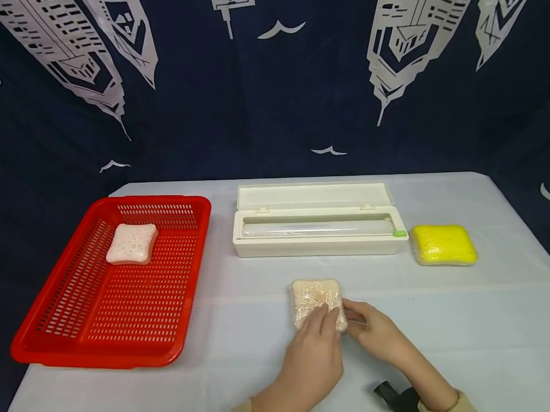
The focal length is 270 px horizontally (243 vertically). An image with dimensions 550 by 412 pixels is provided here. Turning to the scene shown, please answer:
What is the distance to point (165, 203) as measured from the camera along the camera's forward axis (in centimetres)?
59.5

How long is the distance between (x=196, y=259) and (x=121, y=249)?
0.202 m

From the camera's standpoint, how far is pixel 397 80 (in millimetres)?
530

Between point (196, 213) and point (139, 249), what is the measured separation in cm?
14.8

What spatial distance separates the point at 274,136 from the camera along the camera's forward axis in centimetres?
62.9

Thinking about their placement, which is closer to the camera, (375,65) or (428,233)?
(375,65)

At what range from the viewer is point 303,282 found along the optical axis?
513 mm

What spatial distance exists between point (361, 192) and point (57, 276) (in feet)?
2.052

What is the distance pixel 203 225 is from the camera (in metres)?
0.544

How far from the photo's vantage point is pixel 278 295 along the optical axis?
1.802ft

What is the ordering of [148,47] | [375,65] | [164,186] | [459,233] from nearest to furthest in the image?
[148,47], [375,65], [459,233], [164,186]

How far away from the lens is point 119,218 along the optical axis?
0.610m

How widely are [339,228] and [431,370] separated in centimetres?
28.6

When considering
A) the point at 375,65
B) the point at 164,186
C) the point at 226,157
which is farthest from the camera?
the point at 164,186

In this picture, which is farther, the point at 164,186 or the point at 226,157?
the point at 164,186

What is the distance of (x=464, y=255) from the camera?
0.551m

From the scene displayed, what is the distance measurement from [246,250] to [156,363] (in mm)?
269

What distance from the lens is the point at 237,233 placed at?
0.560 m

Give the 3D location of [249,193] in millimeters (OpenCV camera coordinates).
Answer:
(-57, -32, 611)

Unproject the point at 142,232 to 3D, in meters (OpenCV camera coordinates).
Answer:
(-0.296, 0.065, 0.593)

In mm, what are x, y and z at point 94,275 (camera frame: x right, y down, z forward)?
(-371, 160, 540)

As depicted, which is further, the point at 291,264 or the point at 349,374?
the point at 291,264

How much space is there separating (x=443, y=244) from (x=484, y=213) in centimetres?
19.2
